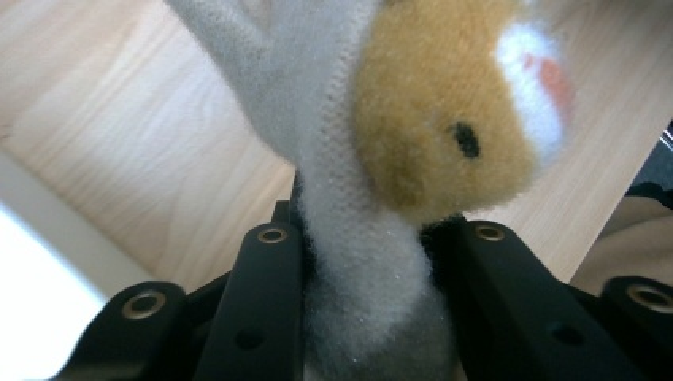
Estimate the distance that separates the toy at 381,159 and pixel 597,310. No need to be exact. Reply in plain English.
=> 51 millimetres or so.
the depth at pixel 81,27? No need to be exact. Reply in plain English.
=> Somewhere near 222 millimetres.
Where along the depth axis is the toy at 381,159, counting from the camera? No need to be exact. Reply in plain English.
=> 70 millimetres.
What distance separates pixel 207,153 from the camera? No need to be exact. Reply in plain English.
=> 226 millimetres or so.
Estimate the distance from the camera to pixel 378,259. No need to be exact. Reply in plain English.
=> It's about 73 millimetres away.
Pixel 597,310 or pixel 245,221: which one is farther away from the camera? Reply in plain English.
=> The farther one is pixel 245,221.
distance from camera to pixel 432,123? No need to be exact. Reply in plain English.
=> Maybe 66 millimetres.
